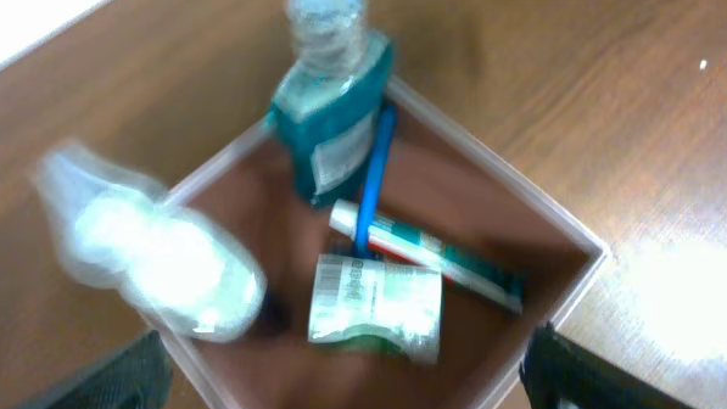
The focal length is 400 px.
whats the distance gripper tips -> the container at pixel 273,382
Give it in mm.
197
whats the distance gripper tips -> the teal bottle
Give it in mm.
126
